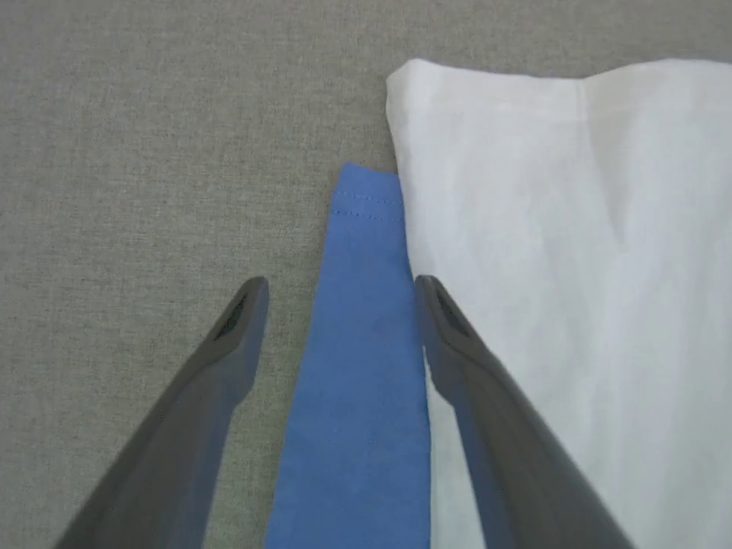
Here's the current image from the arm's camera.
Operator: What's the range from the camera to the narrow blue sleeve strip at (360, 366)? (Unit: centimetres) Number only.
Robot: 15
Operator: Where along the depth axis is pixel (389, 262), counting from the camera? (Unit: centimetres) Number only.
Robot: 15
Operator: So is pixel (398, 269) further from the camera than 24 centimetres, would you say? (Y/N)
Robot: N
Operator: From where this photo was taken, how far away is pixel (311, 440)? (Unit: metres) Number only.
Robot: 0.14
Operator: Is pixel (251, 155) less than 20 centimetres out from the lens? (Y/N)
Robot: Y
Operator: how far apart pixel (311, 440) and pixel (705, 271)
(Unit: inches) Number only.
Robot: 7
